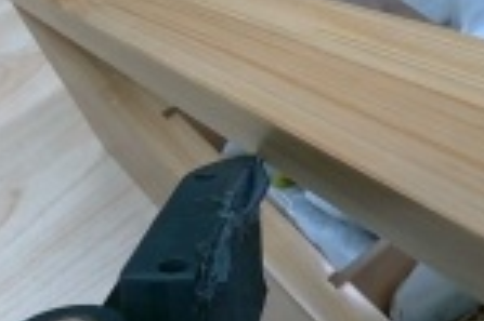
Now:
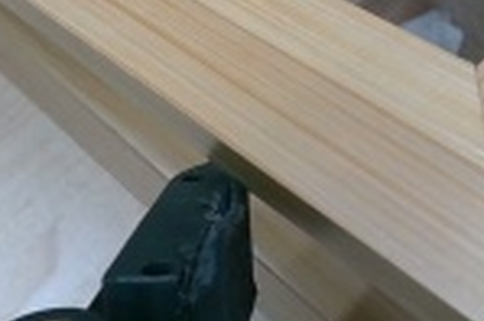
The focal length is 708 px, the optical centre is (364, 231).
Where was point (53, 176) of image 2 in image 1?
hidden
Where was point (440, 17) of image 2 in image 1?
out of view
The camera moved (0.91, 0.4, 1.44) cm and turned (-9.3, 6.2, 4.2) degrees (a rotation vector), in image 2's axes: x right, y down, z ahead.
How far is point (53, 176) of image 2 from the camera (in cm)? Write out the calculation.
Same point in image 1: hidden, so can't triangulate
Estimated depth ≈ 22.0 cm
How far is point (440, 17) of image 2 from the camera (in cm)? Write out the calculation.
Same point in image 1: out of view, so can't triangulate
Estimated depth ≈ 16.8 cm
